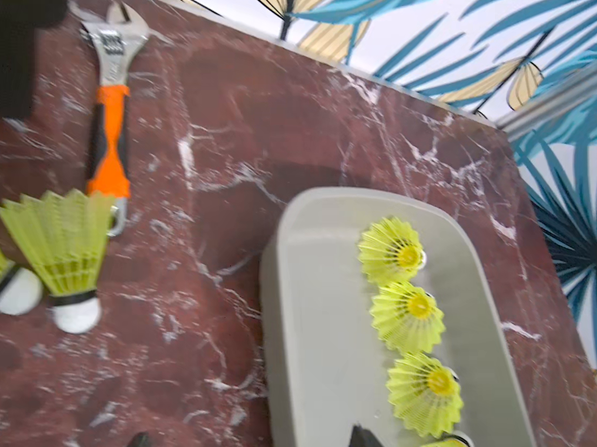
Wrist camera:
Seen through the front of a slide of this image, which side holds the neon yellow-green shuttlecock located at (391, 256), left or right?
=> Right.
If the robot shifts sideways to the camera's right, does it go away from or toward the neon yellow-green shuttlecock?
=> Toward.
